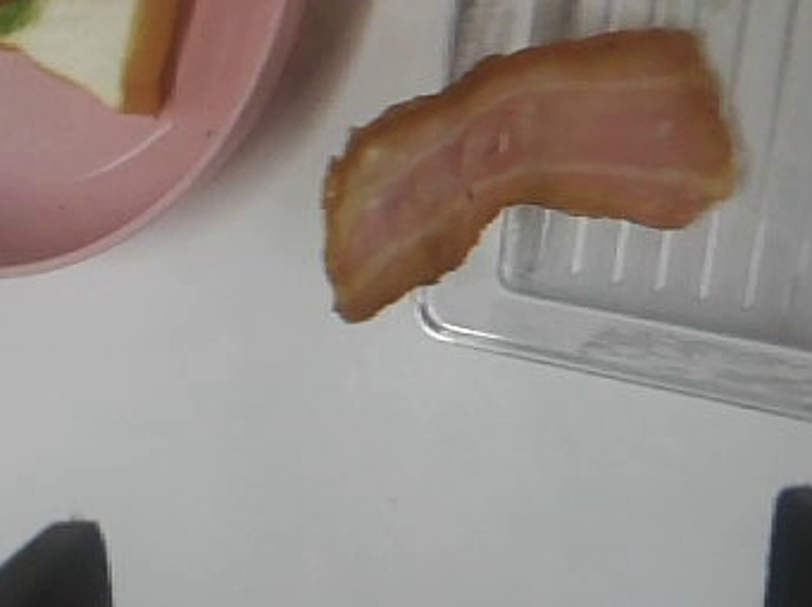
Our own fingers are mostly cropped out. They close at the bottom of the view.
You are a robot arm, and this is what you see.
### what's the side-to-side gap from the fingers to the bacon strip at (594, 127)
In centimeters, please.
right by 4.6

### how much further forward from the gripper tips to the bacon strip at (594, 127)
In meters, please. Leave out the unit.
0.179

